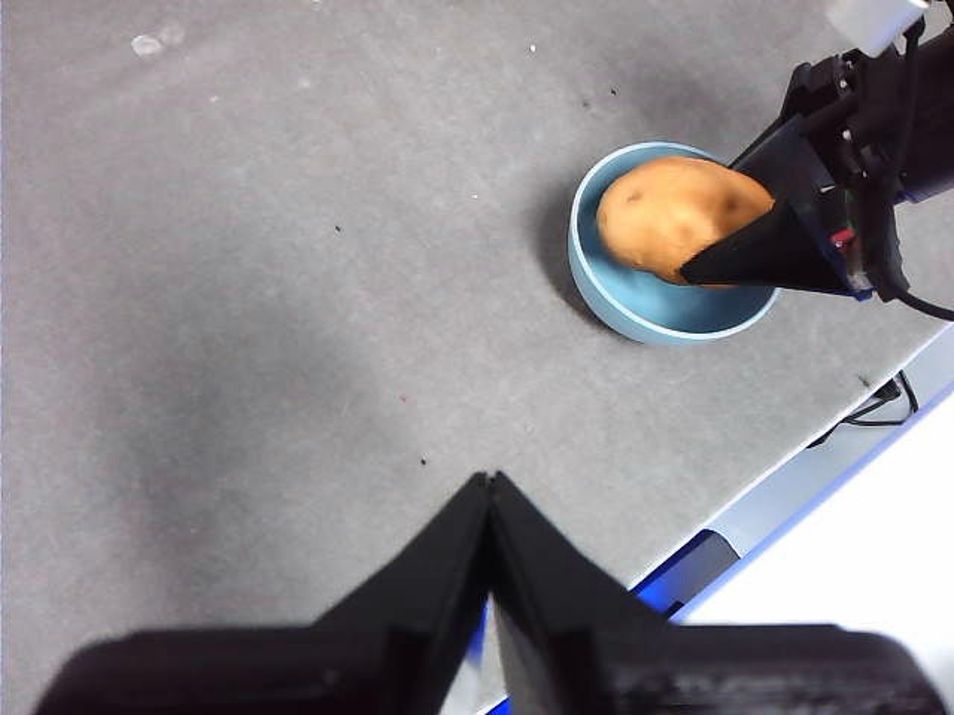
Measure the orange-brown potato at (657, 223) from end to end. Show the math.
Real size ≈ 6.9 cm
Edge pixels: (617, 259), (723, 168)
Size in pixels = √((723 - 617)² + (259 - 168)²) = 140 px
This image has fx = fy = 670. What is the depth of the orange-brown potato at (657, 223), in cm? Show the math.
Depth = focal length · real size / size in pixels = 670 · 6.9 / 140 = 33.0 cm
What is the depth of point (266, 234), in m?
0.384
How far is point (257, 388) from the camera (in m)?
0.353
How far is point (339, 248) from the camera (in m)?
0.388
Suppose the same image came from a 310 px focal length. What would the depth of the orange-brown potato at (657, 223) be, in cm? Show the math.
Depth = focal length · real size / size in pixels = 310 · 6.9 / 140 = 15.3 cm
